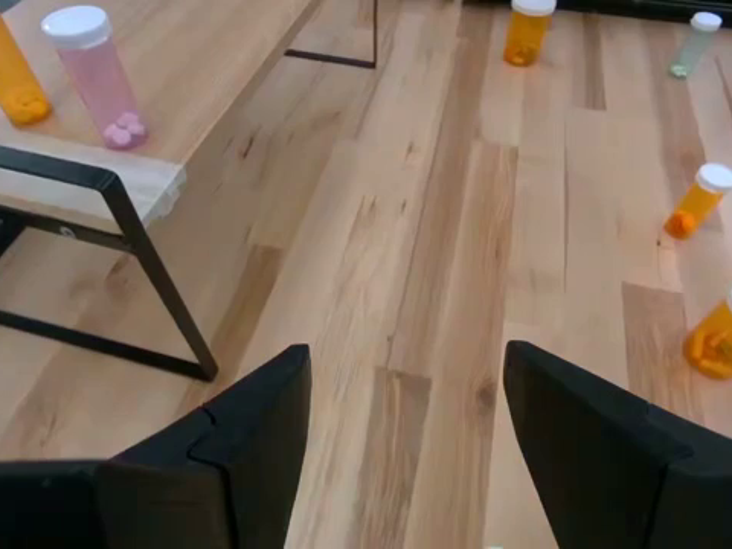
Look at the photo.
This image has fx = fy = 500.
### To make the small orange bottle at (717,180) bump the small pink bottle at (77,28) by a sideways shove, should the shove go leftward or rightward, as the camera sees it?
leftward

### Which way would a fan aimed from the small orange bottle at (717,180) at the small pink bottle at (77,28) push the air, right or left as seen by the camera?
left

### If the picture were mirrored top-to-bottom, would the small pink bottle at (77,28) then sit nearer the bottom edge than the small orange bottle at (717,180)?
yes

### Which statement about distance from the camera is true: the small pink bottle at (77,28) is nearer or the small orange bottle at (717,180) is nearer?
the small pink bottle is nearer

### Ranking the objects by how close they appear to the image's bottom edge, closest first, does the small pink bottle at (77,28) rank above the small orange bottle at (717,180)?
no

